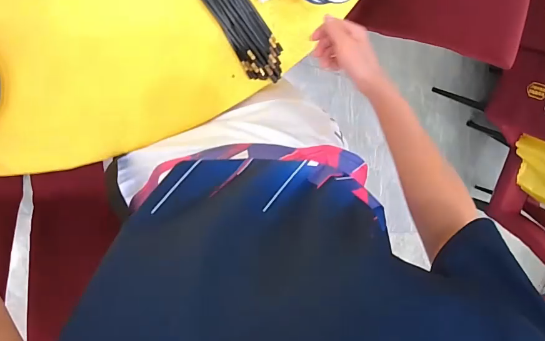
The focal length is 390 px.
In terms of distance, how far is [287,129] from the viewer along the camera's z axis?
1.951ft

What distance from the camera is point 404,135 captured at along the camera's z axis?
47.8 cm

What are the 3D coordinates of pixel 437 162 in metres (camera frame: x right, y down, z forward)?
(0.205, -0.009, 0.446)

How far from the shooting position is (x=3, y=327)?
354mm

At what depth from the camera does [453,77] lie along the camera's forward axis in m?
2.05

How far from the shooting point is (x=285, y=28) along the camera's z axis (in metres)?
0.66

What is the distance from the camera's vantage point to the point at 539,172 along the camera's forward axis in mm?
1837

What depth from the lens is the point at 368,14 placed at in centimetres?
76.4

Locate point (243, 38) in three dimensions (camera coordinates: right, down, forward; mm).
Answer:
(-47, -226, 628)

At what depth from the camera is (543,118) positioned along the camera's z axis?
1454mm

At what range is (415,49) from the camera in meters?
1.82

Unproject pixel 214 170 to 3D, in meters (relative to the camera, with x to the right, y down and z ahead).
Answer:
(-0.063, 0.000, 0.415)

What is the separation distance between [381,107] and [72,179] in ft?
2.10

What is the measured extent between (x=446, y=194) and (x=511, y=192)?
2.11m
